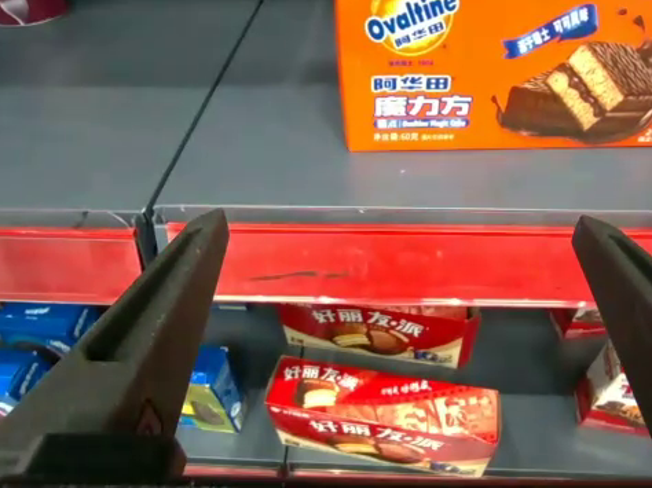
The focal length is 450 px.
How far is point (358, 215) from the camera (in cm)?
22.2
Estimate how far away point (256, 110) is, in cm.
28.4
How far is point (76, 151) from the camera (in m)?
0.26
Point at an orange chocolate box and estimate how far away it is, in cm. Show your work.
Location: (418, 424)
Edge pixels: (267, 399), (498, 437)
Apparent size = √((498 − 267)² + (437 − 399)²) = 234 px
Actual size ≈ 24.5 cm
Distance = focal length × actual size / apparent size = 450 × 24.5 / 234 = 47.1 cm
